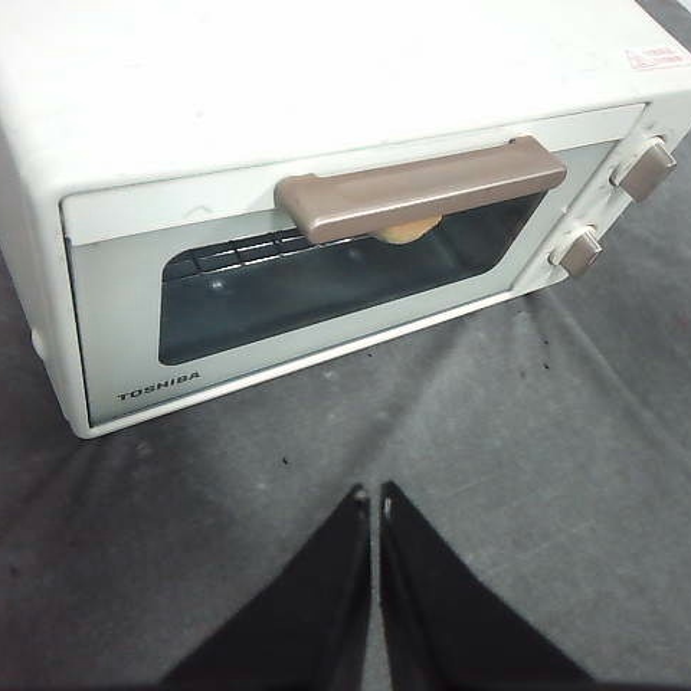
In the gripper's frame, the handle at (360, 202) sits relative to its pointing line, up or down, at 0.036 m up.
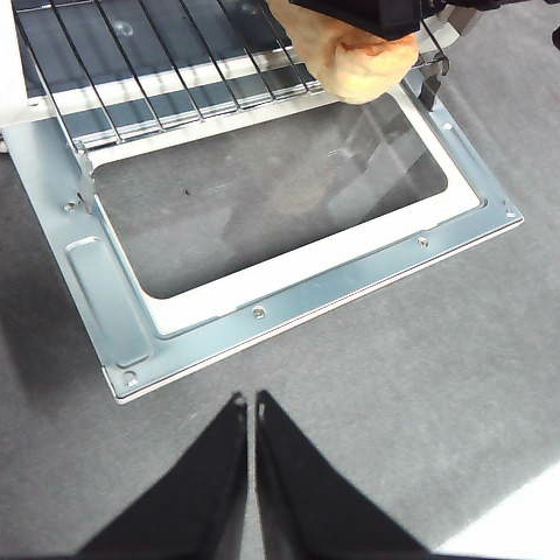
In the gripper's frame, the bread at (356, 64) sits relative to its pointing line, up or down, at 0.080 m up.
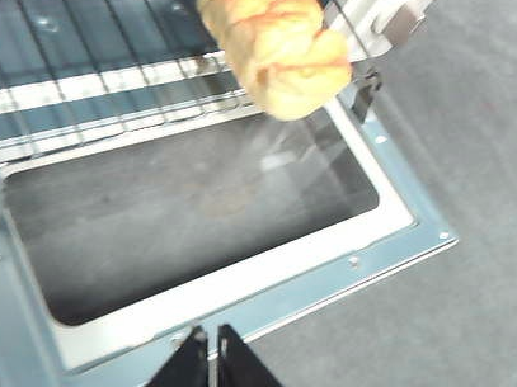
In the gripper's frame, the bread at (257, 6) sits relative to its pointing line, up or down, at 0.063 m up.
